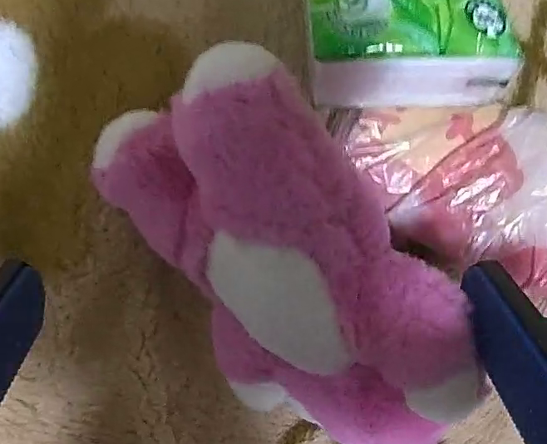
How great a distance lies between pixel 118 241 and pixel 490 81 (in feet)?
0.367

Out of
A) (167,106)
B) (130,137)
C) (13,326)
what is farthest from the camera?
(167,106)

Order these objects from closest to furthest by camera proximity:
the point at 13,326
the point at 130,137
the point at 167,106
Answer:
1. the point at 13,326
2. the point at 130,137
3. the point at 167,106

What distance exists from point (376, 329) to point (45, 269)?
9.6 centimetres

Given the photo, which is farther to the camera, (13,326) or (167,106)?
(167,106)

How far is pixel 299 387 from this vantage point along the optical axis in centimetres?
11.6

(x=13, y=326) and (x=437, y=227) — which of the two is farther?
(x=437, y=227)

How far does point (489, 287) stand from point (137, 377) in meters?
0.105

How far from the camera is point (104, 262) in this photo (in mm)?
145

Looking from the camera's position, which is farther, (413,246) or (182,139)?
(413,246)

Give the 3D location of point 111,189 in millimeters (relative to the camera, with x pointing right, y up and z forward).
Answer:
(-41, 7, 128)

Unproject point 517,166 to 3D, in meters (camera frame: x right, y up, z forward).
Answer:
(0.072, 0.014, 0.139)

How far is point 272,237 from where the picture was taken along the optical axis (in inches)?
4.10

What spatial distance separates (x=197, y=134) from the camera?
4.08 inches

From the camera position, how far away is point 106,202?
0.474 ft

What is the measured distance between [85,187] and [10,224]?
26mm

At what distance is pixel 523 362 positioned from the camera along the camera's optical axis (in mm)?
84

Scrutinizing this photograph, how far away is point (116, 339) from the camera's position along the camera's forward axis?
0.148 m

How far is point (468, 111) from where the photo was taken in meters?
0.143

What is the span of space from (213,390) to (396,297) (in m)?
0.077

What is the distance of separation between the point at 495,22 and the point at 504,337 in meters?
0.074

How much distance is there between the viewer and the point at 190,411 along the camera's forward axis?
0.153m

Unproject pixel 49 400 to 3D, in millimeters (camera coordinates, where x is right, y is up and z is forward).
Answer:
(-69, -60, 147)
